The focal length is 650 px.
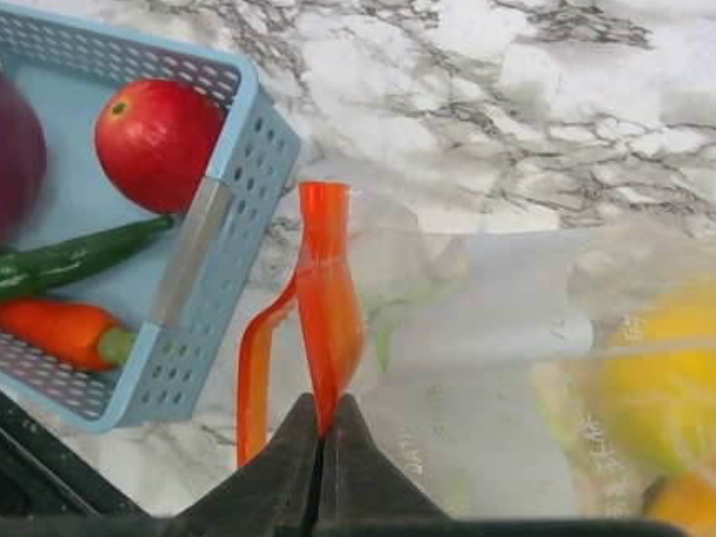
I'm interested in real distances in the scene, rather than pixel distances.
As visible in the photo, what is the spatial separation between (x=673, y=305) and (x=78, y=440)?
36.9 centimetres

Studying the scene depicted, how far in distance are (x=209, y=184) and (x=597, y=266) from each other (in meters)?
0.201

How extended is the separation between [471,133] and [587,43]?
0.258 feet

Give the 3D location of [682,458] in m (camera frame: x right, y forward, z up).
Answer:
(0.134, 0.262, -0.078)

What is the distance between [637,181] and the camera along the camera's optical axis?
34.2 centimetres

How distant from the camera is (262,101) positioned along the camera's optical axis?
1.149 feet

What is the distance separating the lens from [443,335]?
13.35 inches

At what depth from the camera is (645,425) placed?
269 millimetres

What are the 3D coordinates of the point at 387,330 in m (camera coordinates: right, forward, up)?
(0.015, 0.347, -0.034)

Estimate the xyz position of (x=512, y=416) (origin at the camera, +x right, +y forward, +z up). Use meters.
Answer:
(0.075, 0.309, -0.072)

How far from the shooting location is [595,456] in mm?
290

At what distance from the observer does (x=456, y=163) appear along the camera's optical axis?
37.9 cm

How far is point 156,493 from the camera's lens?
39.6 cm

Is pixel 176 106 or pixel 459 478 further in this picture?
pixel 176 106

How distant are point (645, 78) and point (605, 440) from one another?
19.4cm

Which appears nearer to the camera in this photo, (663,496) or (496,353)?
(663,496)

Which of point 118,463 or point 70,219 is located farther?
point 70,219

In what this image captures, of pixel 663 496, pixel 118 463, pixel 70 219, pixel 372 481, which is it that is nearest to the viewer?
pixel 372 481

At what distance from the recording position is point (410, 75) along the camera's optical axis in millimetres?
404

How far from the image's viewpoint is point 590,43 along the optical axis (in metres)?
0.369

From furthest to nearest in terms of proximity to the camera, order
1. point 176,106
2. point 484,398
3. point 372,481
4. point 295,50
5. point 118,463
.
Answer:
point 295,50
point 118,463
point 176,106
point 484,398
point 372,481

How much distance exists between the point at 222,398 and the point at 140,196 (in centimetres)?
13.0

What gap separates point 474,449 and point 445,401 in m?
0.028
